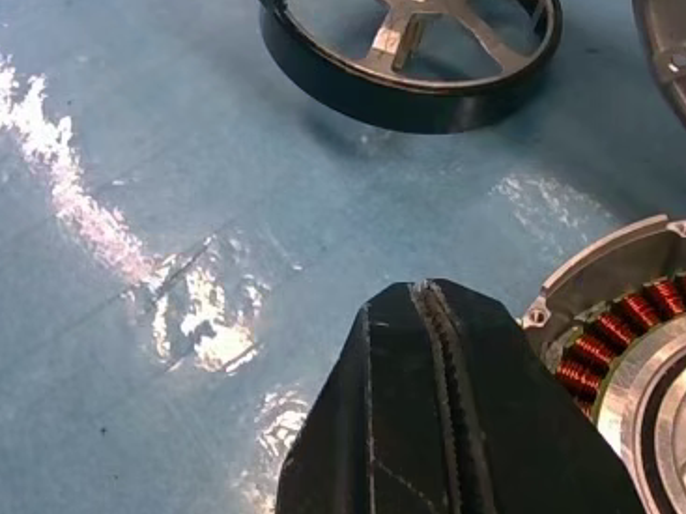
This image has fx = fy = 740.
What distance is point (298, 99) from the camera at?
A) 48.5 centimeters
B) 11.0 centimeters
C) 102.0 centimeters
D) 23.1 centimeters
D
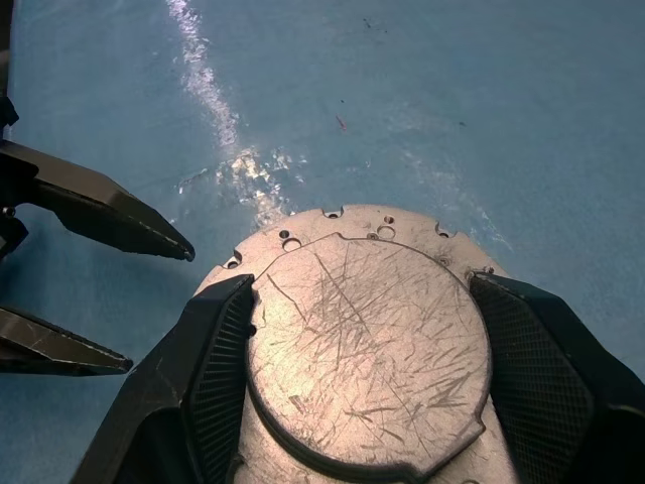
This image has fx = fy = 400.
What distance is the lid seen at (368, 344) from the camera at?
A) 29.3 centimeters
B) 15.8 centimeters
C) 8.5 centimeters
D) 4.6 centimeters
C
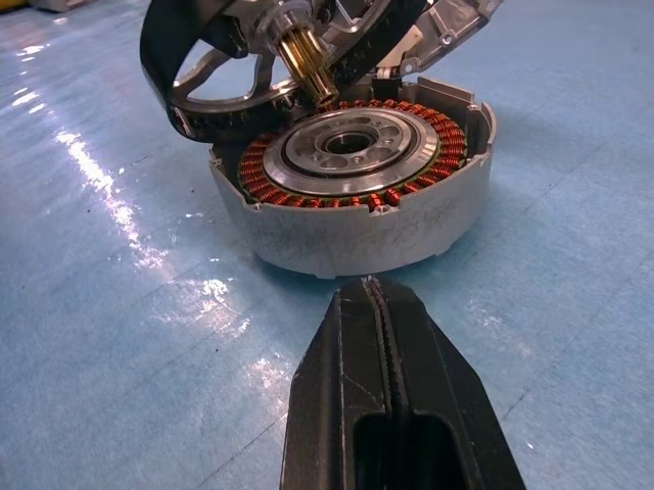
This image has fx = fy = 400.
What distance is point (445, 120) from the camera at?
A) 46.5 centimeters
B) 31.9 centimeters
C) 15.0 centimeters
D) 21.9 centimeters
C
